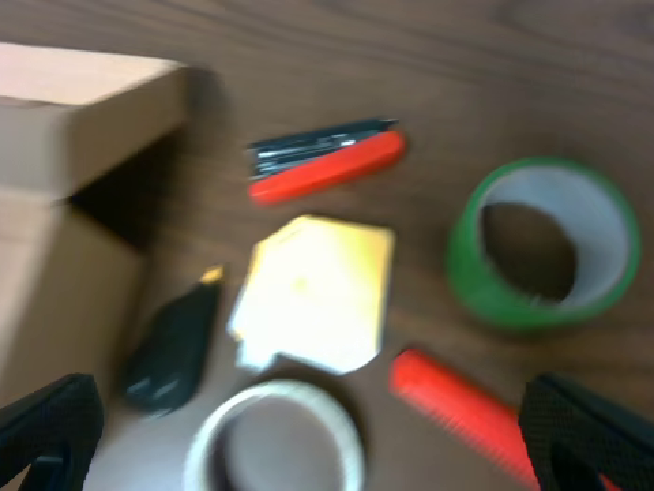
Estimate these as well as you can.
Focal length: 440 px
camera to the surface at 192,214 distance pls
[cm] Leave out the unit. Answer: 29.5
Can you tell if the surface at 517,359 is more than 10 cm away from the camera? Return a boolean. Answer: true
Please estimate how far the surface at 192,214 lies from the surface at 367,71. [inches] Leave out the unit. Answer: 6.3
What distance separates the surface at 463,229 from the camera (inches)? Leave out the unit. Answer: 9.7
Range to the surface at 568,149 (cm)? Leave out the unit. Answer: 29.8
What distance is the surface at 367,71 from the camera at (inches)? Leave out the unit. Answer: 12.6
